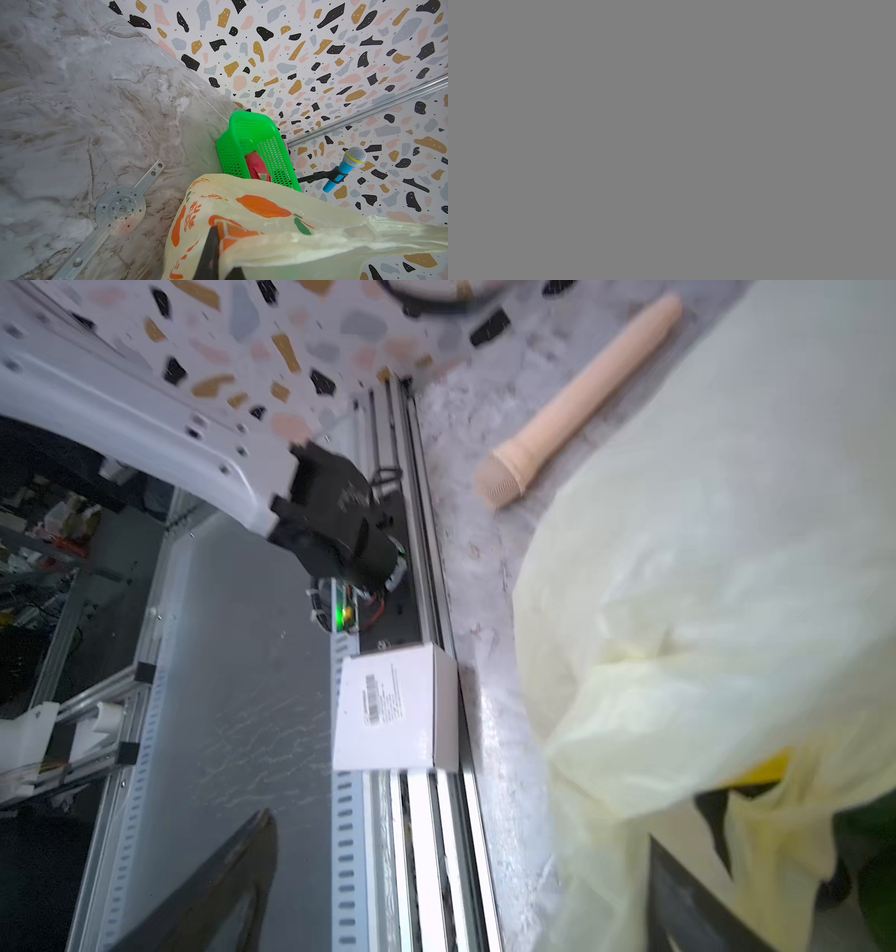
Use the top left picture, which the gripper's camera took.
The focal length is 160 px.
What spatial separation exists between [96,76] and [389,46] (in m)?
0.748

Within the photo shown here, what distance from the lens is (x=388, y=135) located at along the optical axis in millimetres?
626

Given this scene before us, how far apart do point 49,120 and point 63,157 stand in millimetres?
54

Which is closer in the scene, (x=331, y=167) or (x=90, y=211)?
(x=90, y=211)

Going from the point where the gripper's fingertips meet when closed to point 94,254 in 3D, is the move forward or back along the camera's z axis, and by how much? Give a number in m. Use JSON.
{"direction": "forward", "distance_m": 0.111}

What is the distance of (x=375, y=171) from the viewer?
0.627m

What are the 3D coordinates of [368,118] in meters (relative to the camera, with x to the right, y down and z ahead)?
(0.641, -0.122, 0.682)

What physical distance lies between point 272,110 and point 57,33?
0.644m

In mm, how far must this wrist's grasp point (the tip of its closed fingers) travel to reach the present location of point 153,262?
224

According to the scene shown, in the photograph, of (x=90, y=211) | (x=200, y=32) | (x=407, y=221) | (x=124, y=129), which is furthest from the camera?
(x=407, y=221)

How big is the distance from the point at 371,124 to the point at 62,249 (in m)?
0.986

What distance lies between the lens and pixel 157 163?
0.988 feet

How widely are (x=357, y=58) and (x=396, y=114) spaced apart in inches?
13.31

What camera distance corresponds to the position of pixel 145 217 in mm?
263

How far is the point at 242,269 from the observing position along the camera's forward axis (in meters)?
0.075

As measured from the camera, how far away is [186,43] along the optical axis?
0.435 metres

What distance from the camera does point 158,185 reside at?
0.295 meters

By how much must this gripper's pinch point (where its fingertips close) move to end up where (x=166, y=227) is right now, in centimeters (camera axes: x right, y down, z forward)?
(-9.7, 8.1, 18.7)

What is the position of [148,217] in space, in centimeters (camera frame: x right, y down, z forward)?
(-12.3, 10.9, 26.6)

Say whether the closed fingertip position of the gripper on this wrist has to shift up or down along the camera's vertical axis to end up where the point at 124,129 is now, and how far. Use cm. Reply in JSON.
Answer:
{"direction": "up", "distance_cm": 8.2}

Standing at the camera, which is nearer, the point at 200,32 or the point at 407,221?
the point at 200,32

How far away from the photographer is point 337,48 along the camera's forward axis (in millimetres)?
457

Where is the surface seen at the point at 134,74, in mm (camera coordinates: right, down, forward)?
(-186, -147, 333)

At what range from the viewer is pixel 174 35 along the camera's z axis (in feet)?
1.366

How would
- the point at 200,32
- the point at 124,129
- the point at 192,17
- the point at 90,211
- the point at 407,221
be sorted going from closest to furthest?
the point at 90,211
the point at 124,129
the point at 192,17
the point at 200,32
the point at 407,221

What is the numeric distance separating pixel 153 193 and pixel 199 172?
114 millimetres

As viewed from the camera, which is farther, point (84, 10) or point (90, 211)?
point (84, 10)
